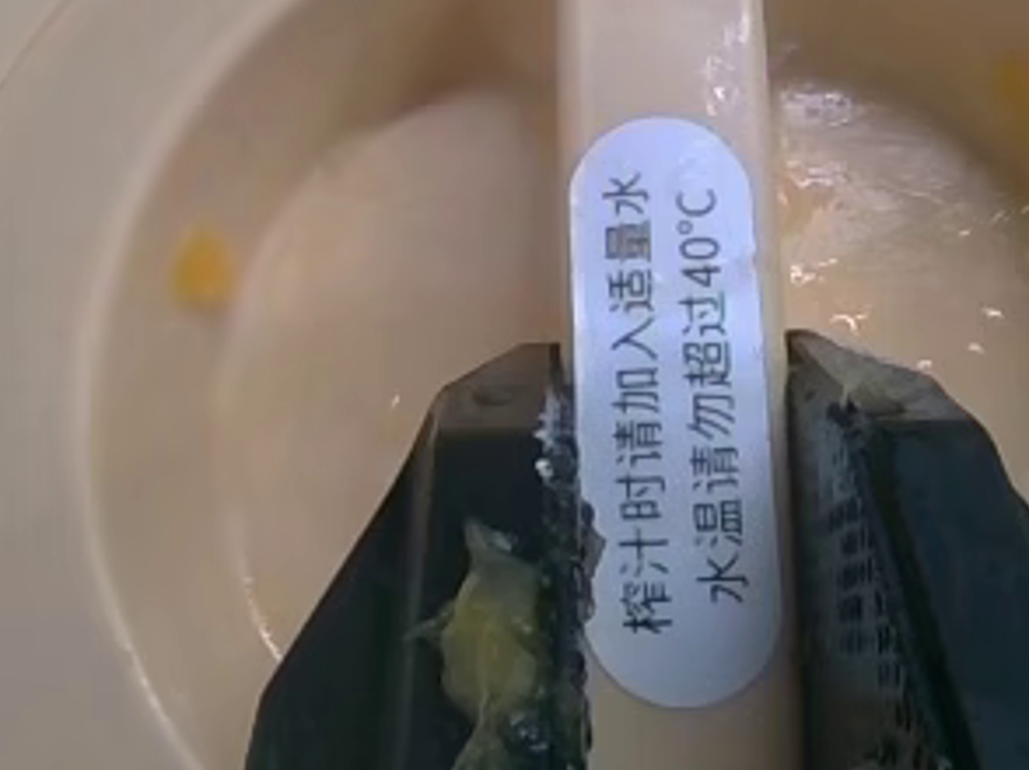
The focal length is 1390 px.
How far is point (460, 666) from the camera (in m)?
0.067
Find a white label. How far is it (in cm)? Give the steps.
Position in the image: (666, 292)
Edge pixels: (655, 119), (690, 706)
Size in pixels = √((690 − 655)² + (706 − 119)²) = 588 px
Real size ≈ 4.4 cm
Depth = focal length × real size / size in pixels = 1390 × 4.4 / 588 = 10.4 cm
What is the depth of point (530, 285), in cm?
12.1
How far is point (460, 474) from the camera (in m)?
0.080
